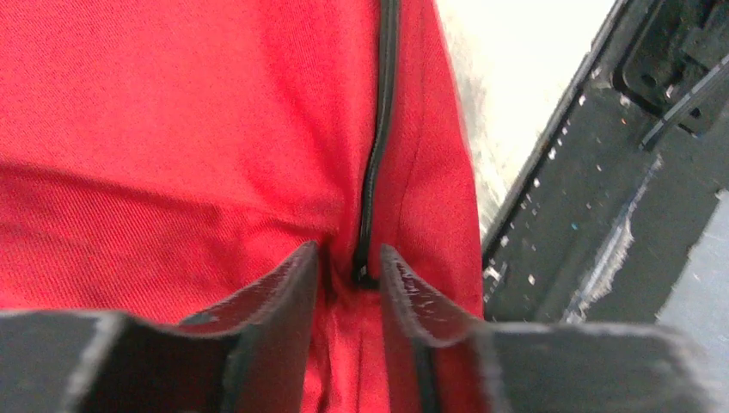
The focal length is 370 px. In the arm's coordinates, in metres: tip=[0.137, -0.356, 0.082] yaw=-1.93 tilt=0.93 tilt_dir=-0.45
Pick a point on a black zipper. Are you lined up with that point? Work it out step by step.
Black zipper: at (363, 280)
Where the gripper would land if it went straight down: (344, 248)
Gap right in the image ≈ 0.009 m
Gap up in the image ≈ -0.015 m
Image right, in the arm's axes = (cos(yaw), sin(yaw)) = (cos(-1.93), sin(-1.93)) = (-0.352, -0.936)
Image up, in the arm's axes = (-sin(yaw), cos(yaw)) = (0.936, -0.352)
Move = gap right × image right + gap up × image up = 0.009 × (-0.352, -0.936) + (-0.015) × (0.936, -0.352) = (-0.017, -0.003) m
Goal = tip + move = (0.137, -0.356) + (-0.017, -0.003) = (0.120, -0.359) m
Distance to move = √((-0.017)² + (-0.003)²) = 0.017 m
Lined up (within 0.02 m)? 0.017 < 0.02, so yes
